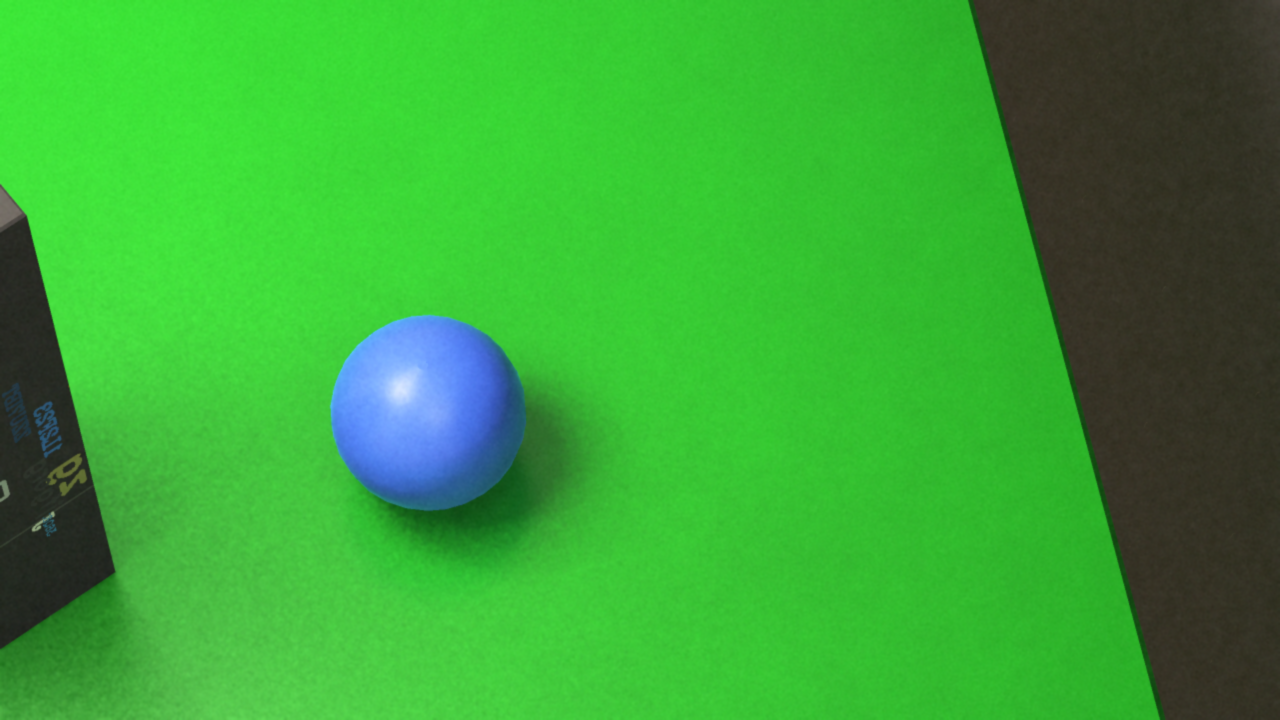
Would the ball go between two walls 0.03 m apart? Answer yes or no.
No.

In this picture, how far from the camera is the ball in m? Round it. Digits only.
1.4

